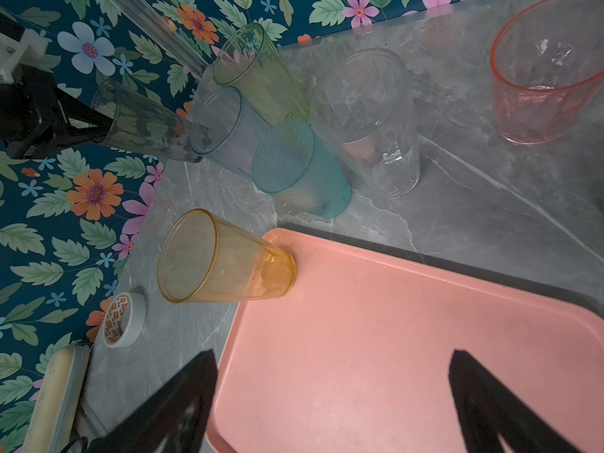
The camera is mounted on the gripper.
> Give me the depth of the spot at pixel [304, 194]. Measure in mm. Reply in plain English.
The camera sees the spot at pixel [304, 194] at a depth of 260 millimeters.
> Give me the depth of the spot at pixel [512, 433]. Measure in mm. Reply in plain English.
The camera sees the spot at pixel [512, 433] at a depth of 64 millimeters.
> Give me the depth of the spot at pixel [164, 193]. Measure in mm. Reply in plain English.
The camera sees the spot at pixel [164, 193] at a depth of 603 millimeters.
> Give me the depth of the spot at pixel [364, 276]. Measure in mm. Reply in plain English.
The camera sees the spot at pixel [364, 276] at a depth of 293 millimeters.
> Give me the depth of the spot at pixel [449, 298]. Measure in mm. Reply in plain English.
The camera sees the spot at pixel [449, 298] at a depth of 239 millimeters.
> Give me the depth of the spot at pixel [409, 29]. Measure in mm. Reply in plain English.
The camera sees the spot at pixel [409, 29] at a depth of 354 millimeters.
